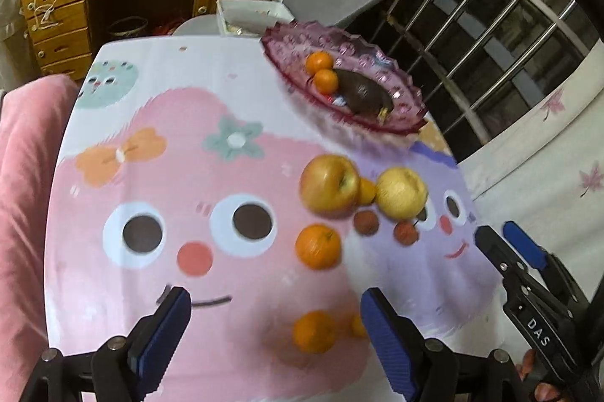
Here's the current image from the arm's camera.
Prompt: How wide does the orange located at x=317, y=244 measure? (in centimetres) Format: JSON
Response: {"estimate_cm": 4.4}

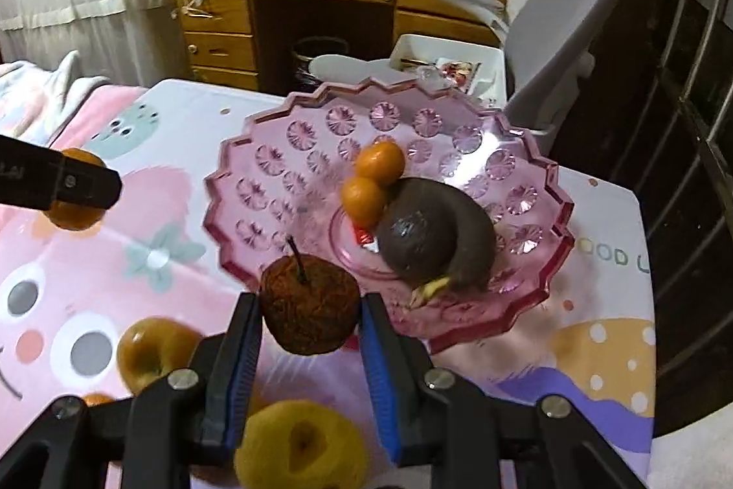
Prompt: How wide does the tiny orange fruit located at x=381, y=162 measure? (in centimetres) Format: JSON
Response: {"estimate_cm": 4.0}

